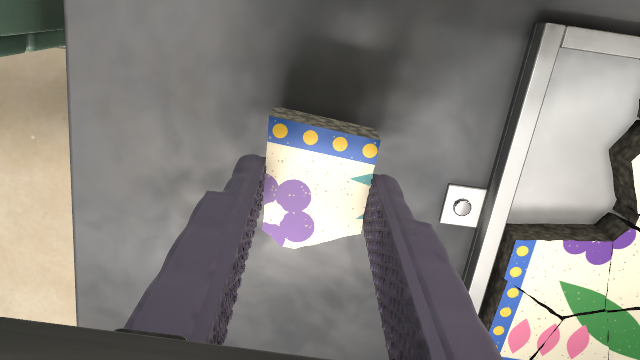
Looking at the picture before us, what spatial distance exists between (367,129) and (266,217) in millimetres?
58

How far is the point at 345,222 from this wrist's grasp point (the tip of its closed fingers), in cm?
1.9

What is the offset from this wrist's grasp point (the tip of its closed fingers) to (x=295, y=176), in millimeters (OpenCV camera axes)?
(-8, -6, -7)

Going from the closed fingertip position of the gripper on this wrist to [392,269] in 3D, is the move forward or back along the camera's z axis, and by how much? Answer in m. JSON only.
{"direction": "back", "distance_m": 0.067}

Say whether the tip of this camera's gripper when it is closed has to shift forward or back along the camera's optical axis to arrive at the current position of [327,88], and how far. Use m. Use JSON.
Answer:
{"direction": "forward", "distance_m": 0.041}

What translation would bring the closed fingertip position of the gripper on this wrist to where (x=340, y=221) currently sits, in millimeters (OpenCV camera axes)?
(11, 13, 0)

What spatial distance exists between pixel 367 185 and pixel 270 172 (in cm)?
4.1

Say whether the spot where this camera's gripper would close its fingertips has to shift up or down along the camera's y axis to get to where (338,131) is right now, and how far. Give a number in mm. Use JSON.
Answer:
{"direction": "up", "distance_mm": 24}

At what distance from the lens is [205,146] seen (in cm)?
26.0

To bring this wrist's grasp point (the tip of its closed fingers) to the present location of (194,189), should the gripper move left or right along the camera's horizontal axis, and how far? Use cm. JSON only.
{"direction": "left", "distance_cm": 6.8}

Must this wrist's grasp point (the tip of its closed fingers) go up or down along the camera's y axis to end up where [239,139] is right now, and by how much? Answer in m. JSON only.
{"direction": "up", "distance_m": 0.026}

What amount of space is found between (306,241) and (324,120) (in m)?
0.053

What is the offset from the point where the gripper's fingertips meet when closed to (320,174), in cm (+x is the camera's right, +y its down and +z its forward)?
(0.2, -0.7, -0.7)

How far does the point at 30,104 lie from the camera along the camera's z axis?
1.060 m

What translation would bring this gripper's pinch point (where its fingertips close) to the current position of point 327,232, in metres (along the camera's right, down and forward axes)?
(0.005, 0.018, 0.002)

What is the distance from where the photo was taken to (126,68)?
0.807 ft

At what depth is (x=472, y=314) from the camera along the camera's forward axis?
0.116m

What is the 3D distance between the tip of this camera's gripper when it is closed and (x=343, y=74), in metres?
0.071

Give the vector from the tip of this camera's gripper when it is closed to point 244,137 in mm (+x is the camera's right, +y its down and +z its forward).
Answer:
(-38, -27, 50)

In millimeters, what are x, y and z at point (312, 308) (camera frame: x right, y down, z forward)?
(-5, 79, 296)
